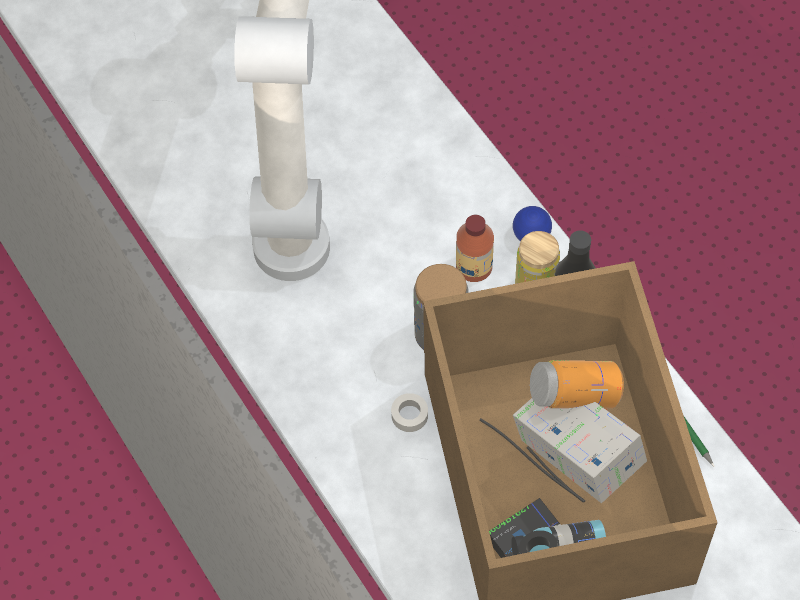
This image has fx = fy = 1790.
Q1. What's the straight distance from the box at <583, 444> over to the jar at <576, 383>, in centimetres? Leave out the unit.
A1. 8

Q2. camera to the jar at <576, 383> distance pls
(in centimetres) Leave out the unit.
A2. 243

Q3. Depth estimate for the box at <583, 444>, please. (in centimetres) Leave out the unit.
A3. 241

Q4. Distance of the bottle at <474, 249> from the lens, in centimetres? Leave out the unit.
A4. 265

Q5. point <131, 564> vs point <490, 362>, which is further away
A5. point <131, 564>

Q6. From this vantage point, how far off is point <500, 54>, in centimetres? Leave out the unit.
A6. 382

